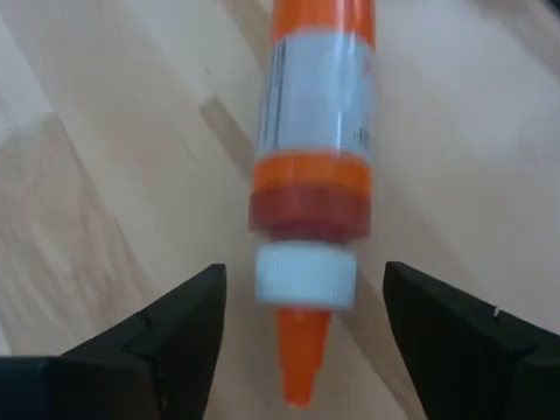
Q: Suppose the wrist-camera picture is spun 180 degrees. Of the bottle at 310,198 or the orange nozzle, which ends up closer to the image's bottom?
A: The bottle
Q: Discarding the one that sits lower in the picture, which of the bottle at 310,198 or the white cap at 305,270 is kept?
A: The bottle
